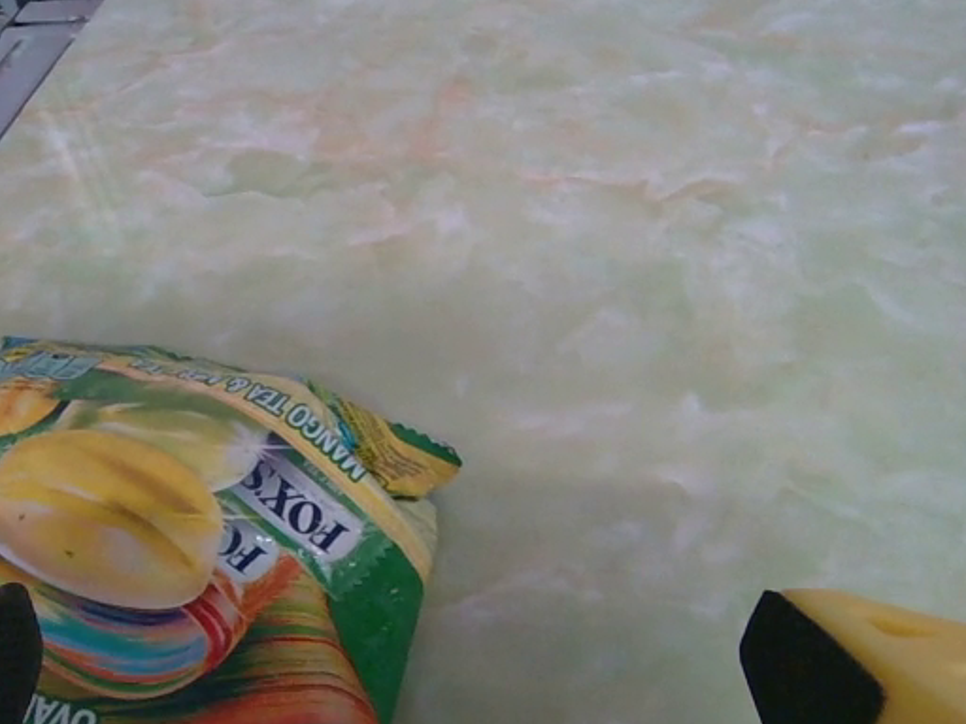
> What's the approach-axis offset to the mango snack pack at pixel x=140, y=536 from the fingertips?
0.039 metres
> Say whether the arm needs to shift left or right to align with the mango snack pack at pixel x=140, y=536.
Left
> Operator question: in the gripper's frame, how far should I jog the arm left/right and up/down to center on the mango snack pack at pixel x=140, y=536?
Left: 0.050 metres, down: 0.031 metres
